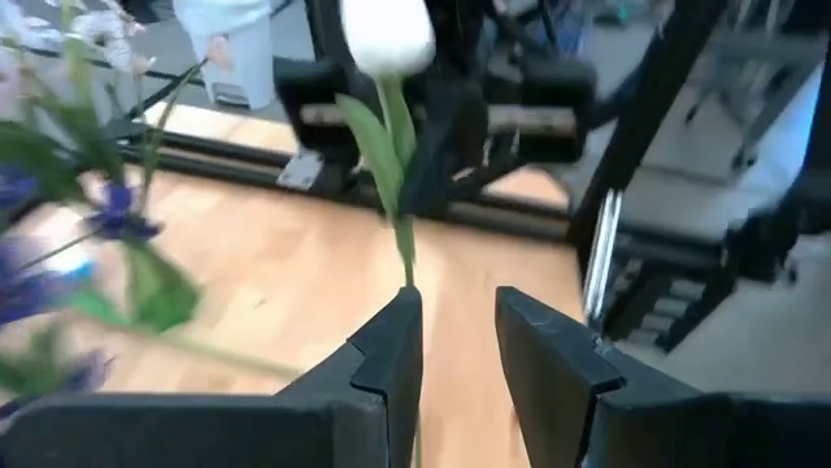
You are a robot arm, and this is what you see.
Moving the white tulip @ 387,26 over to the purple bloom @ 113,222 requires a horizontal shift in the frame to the left.
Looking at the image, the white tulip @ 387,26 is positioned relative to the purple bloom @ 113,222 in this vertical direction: up.
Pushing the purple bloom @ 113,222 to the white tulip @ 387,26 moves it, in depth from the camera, closer
